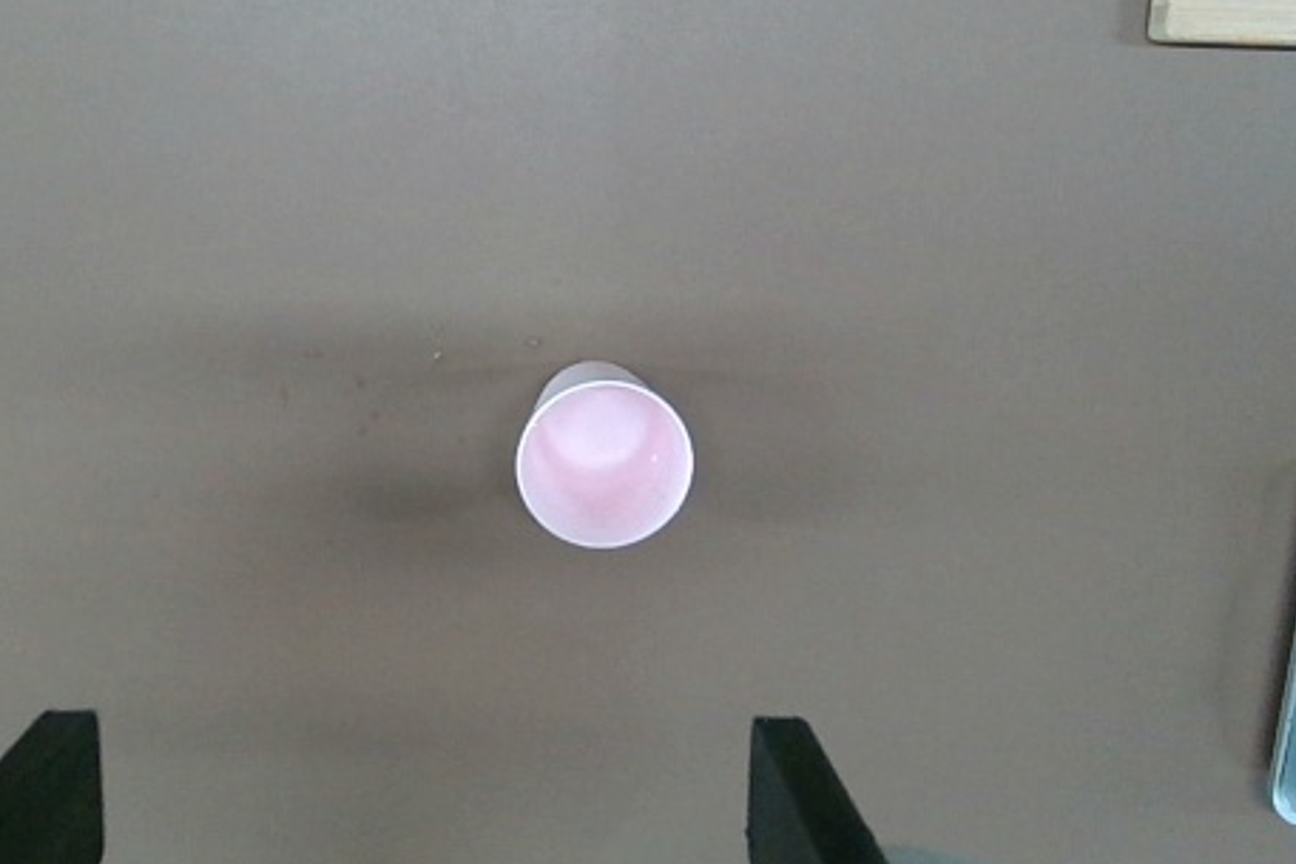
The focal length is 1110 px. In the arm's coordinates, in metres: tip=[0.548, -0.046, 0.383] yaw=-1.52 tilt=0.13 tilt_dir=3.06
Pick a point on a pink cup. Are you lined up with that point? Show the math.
Pink cup: pixel (601, 447)
Where the gripper would land: (494, 276)
Gap right in the image ≈ 0.053 m
Gap up in the image ≈ -0.086 m
Image right, in the arm's axes = (cos(yaw), sin(yaw)) = (cos(-1.52), sin(-1.52)) = (0.051, -0.999)
Image up, in the arm's axes = (-sin(yaw), cos(yaw)) = (0.999, 0.051)
Move = gap right × image right + gap up × image up = 0.053 × (0.051, -0.999) + (-0.086) × (0.999, 0.051) = (-0.083, -0.057) m
New position = tip + move = (0.548, -0.046) + (-0.083, -0.057) = (0.465, -0.103) m
Distance to move = √((-0.083)² + (-0.057)²) = 0.101 m
Lined up (within 0.02 m)? 0.101 ≥ 0.02, so no
